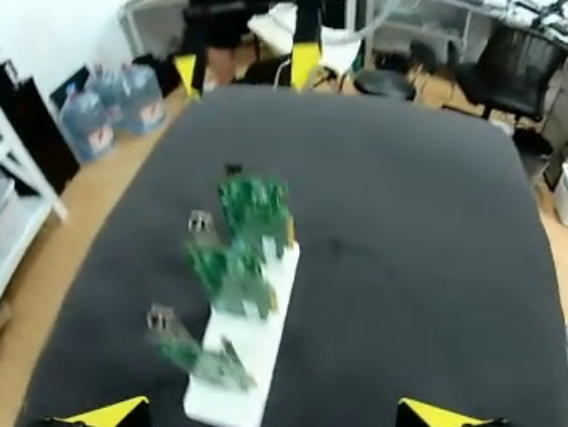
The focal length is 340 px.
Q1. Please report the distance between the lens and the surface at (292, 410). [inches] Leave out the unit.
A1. 11.5

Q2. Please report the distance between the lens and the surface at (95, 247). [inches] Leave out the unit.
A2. 17.5

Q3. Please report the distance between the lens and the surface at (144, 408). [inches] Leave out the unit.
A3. 3.4

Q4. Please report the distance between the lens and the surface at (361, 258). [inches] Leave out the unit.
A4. 16.1

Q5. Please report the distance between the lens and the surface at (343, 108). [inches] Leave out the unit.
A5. 25.3

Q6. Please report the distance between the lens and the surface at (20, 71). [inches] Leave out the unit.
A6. 58.8

